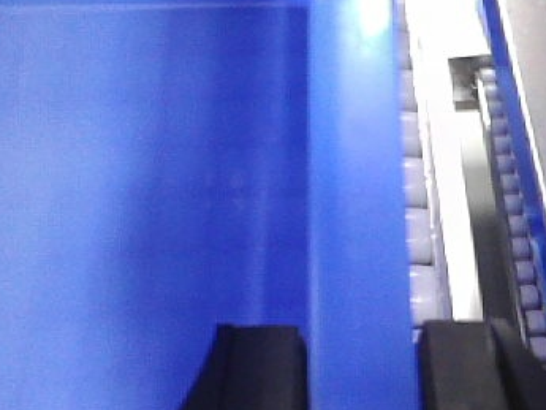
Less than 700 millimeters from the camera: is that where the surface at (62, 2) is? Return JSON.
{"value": true}
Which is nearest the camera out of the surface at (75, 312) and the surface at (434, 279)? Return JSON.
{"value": "surface at (75, 312)"}
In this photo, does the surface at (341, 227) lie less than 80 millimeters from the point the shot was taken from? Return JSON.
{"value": false}
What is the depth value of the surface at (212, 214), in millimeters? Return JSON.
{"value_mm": 300}
